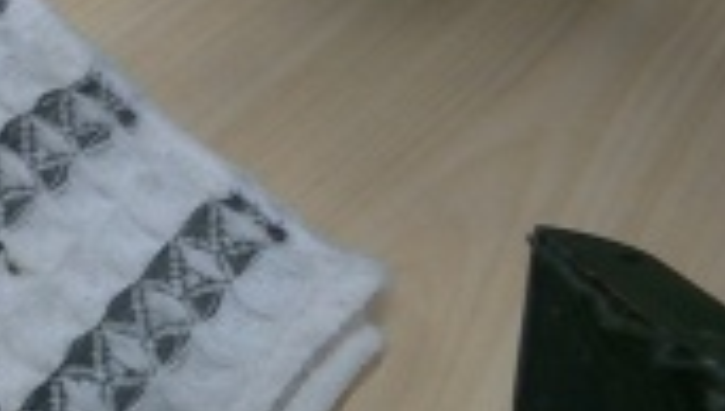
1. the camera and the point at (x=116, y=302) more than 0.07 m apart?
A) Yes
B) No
A
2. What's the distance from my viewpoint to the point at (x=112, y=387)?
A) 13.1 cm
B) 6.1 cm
A
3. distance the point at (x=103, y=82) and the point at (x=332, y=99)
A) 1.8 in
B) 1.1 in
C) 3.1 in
A
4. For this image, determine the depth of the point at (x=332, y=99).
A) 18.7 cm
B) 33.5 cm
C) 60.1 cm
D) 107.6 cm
A
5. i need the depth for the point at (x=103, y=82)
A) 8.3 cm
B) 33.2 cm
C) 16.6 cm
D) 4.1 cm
C
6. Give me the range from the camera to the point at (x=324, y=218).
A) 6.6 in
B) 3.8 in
A
